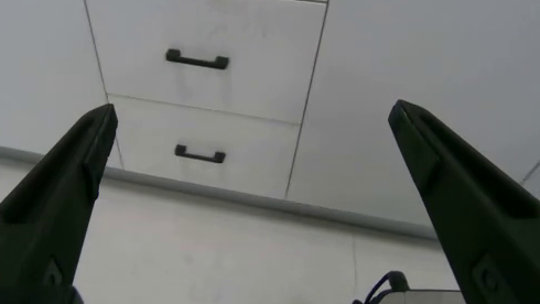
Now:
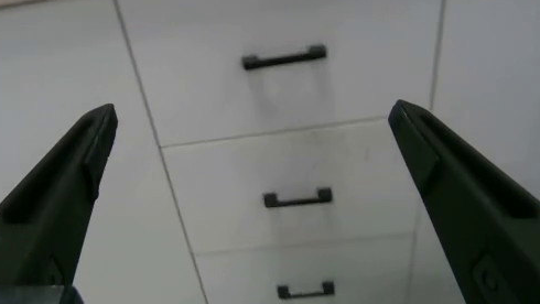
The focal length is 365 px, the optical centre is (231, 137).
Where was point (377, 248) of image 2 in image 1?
[266, 132]
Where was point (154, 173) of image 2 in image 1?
[75, 1]
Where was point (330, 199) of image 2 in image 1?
[222, 67]
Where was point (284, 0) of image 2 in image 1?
out of view
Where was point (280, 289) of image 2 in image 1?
[178, 147]
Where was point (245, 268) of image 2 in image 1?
[150, 118]
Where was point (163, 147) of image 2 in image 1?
out of view
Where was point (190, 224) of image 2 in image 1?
[104, 62]
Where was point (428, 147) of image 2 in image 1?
on the gripper
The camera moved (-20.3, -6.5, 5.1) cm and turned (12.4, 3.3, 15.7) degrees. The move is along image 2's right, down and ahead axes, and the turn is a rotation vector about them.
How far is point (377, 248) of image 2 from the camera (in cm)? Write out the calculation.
Same point in image 1: (266, 132)
Lens distortion: small
With the camera's turn undone = (266, 132) rotated by (-12.4, -3.3, -15.7) degrees = (254, 204)
Shift in x = 254 - 377 = -123 px
Pixels from centre = 254 - 231 = 23 px
Depth = (focal length * move right - pixels from centre * move ahead) / shift = (365 * (-20.3) - 23 * 5.1) / (-123) = (-7409.5 - 117.3) / (-123) = -7526.8 / (-123) = 61.2 cm
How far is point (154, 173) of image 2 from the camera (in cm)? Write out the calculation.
Same point in image 1: (75, 1)
Lens distortion: small
With the camera's turn undone = (75, 1) rotated by (-12.4, -3.3, -15.7) degrees = (37, 130)
Shift in x = 37 - 154 = -117 px
Pixels from centre = 37 - 231 = -194 px
Depth = (focal length * move right - pixels from centre * move ahead) / shift = (365 * (-20.3) - (-194) * 5.1) / (-117) = (-7409.5 - (-989.4)) / (-117) = -6420.1 / (-117) = 54.9 cm
